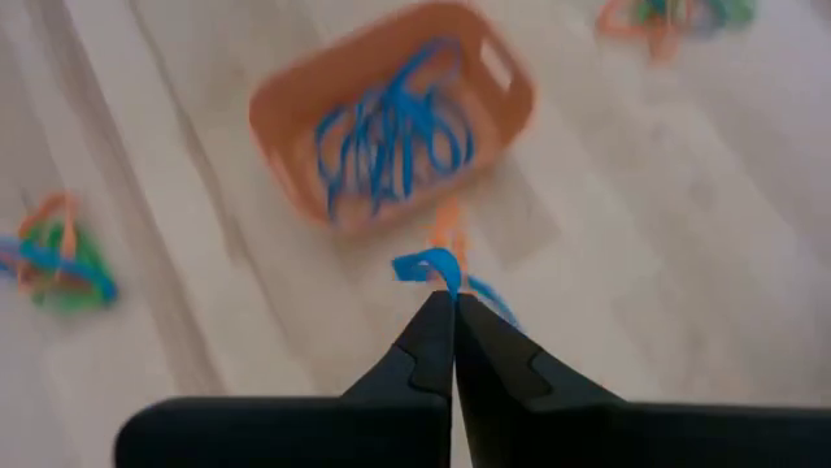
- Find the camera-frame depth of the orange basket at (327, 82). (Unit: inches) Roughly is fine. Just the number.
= 11
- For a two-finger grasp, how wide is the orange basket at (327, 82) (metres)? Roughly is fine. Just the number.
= 0.16
